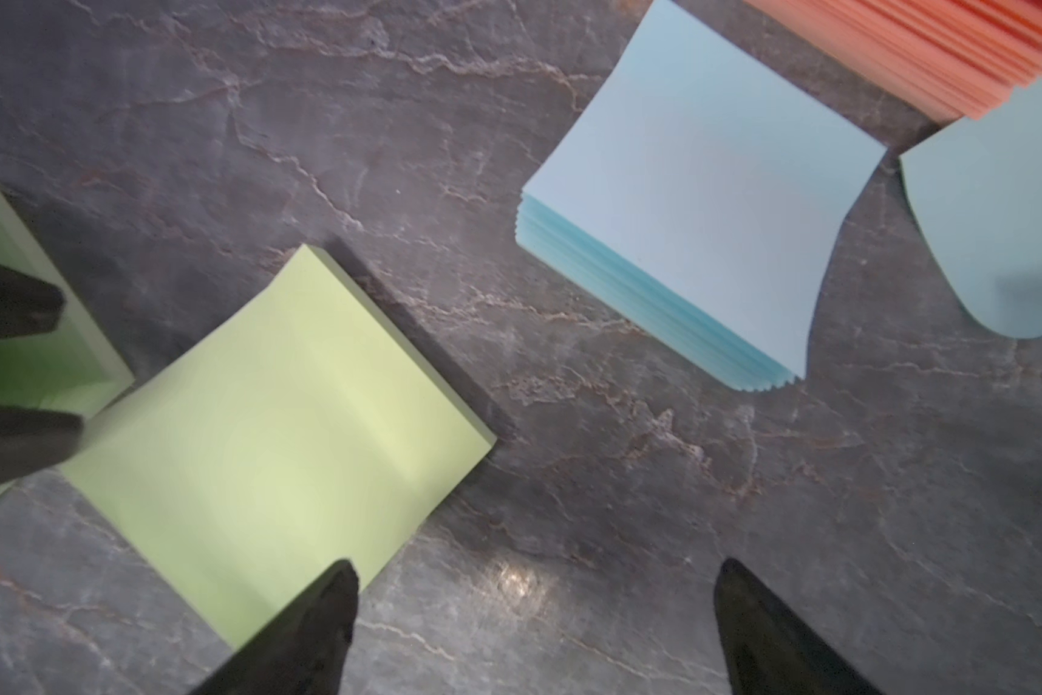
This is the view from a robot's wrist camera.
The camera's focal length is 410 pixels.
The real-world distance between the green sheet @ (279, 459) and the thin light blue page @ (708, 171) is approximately 14.6 cm.
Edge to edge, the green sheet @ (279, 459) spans 9.2 cm.
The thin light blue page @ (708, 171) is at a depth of 11.8 cm.
